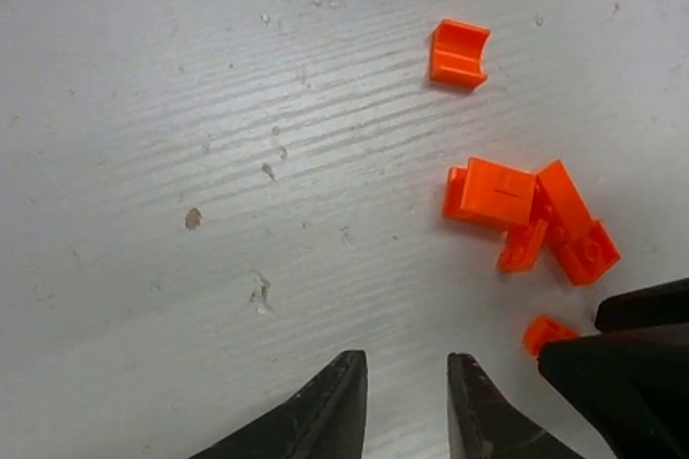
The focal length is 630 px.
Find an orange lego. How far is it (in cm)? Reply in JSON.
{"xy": [455, 62], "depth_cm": 19.5}
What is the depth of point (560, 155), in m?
0.213
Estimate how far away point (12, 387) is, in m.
0.155
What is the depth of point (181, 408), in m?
0.170
